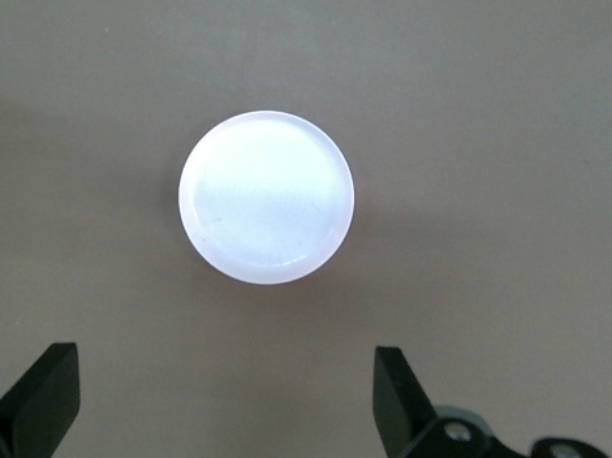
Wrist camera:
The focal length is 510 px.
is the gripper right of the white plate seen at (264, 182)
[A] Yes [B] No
[B]
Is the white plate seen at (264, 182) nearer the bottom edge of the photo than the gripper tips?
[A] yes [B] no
[B]
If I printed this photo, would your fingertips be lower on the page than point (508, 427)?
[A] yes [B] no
[B]
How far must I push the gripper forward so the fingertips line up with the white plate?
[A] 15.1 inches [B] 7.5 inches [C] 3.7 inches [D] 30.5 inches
[A]
